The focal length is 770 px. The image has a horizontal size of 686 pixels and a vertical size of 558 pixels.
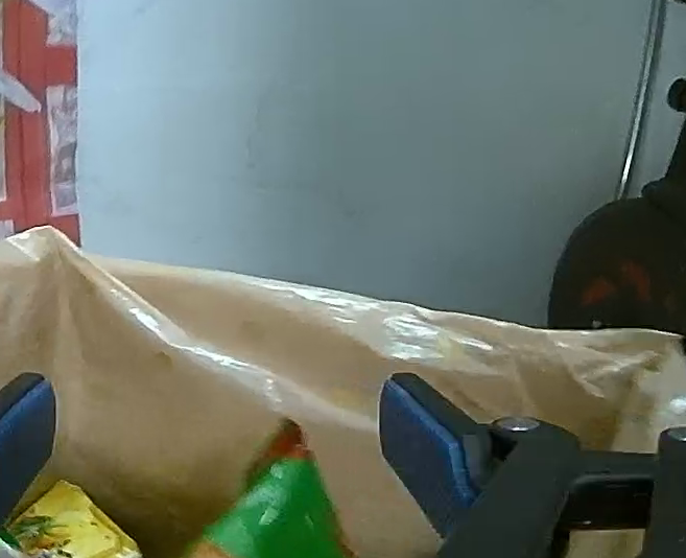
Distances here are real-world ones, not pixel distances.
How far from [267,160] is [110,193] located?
26.0cm

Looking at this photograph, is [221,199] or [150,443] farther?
[221,199]

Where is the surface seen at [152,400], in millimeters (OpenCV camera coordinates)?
(-86, 57, 350)

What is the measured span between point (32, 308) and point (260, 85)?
2.979ft

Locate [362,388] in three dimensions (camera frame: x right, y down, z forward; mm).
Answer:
(9, 45, 320)

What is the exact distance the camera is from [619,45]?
1.48 meters

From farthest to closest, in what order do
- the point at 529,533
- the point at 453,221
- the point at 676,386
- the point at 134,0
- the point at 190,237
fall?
the point at 453,221 → the point at 190,237 → the point at 134,0 → the point at 676,386 → the point at 529,533

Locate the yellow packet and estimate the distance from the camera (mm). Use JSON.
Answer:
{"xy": [77, 533], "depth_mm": 349}

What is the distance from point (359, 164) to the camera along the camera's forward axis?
51.70 inches

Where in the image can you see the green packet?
(281,525)

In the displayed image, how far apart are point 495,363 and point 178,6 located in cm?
94.5

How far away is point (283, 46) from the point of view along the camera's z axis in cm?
118.7

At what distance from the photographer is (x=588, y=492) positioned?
0.295 feet

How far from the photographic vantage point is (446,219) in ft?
4.67

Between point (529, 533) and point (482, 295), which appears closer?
point (529, 533)

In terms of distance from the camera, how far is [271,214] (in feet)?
4.18

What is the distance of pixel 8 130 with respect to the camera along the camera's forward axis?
2.411ft

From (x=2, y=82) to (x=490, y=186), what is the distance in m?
0.96

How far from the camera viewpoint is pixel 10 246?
0.34 meters
